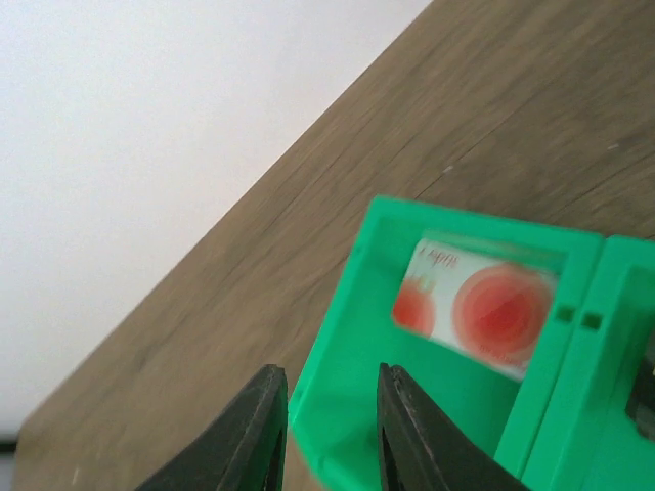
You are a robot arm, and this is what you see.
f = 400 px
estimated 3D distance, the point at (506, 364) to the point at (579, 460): 0.050 meters
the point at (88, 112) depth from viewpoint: 0.347 meters
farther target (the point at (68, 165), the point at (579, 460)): the point at (68, 165)
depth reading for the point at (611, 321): 0.147 meters
